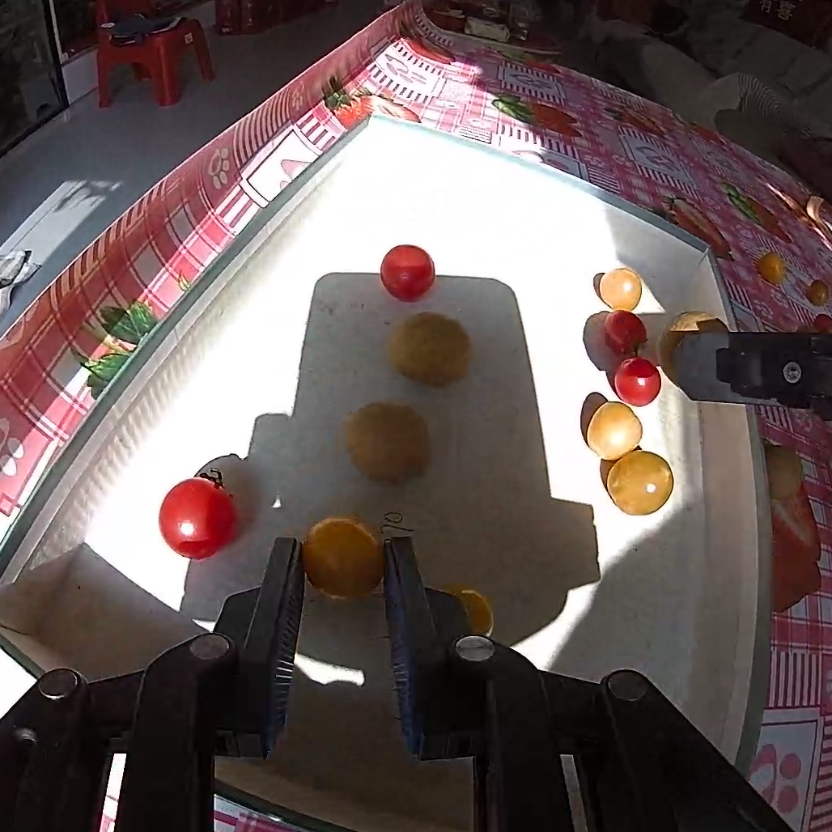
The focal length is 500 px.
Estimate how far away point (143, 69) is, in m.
1.654
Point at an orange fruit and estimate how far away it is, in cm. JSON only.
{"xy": [341, 556], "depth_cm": 11.4}
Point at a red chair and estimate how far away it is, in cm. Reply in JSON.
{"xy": [150, 46], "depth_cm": 134.9}
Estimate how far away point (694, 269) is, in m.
0.219
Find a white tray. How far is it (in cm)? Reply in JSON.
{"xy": [502, 196], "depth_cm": 23.8}
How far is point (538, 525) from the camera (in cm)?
14.8
